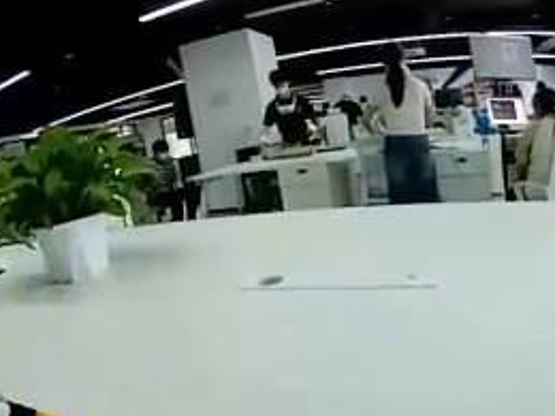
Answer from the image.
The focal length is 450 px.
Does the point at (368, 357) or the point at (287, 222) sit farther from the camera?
The point at (287, 222)
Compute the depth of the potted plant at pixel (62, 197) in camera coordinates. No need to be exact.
0.82 meters
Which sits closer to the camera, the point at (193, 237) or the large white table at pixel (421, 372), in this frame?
The large white table at pixel (421, 372)
